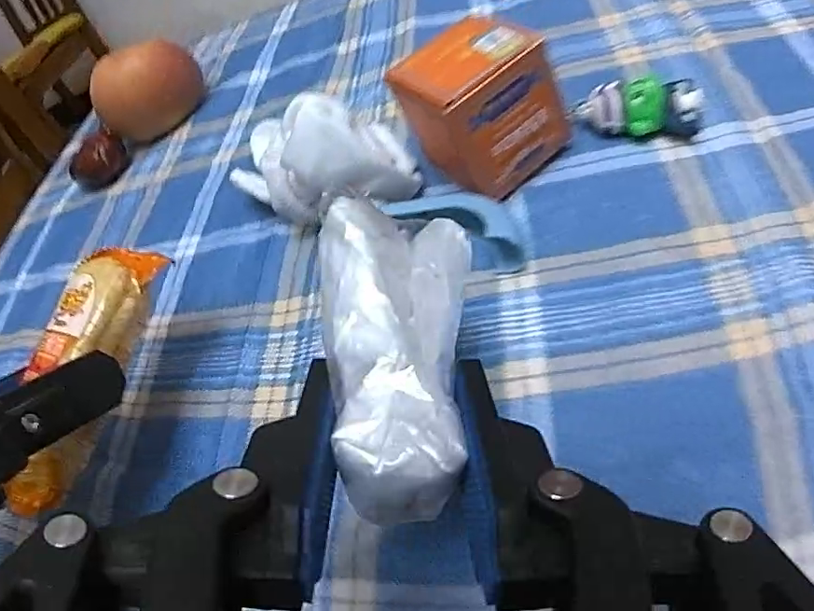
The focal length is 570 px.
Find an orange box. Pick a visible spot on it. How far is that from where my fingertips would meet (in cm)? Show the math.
Where the fingertips would meet: at (398, 389), depth ~ 12.9 cm
Orange box: at (481, 104), depth ~ 18.1 cm
Ahead = object depth - fingertip depth = 18.1 - 12.9 = 5.2 cm
Right of the fingertips ~ 2.7 cm
Down from the fingertips ~ -7.8 cm
Total distance = sqrt(ahead**2 + right**2 + down**2) = sqrt(5.2**2 + 2.7**2 + (-7.8)**2) = 9.8 cm
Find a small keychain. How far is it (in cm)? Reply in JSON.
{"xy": [641, 107], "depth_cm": 19.6}
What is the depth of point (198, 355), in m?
0.21
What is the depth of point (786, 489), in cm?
10.8
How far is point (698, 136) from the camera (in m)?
0.19
